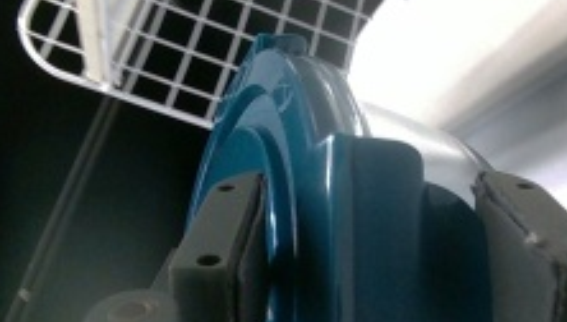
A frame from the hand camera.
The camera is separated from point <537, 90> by 22.2 centimeters.
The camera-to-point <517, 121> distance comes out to 23.1 centimeters.
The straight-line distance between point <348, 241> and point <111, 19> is 24.6 centimeters.
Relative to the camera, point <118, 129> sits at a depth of 140.9 centimeters.
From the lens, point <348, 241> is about 8.6 centimeters away.
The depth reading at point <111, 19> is 29.5 centimeters.
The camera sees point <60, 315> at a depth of 129.9 centimeters.
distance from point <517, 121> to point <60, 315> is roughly 128.5 centimeters
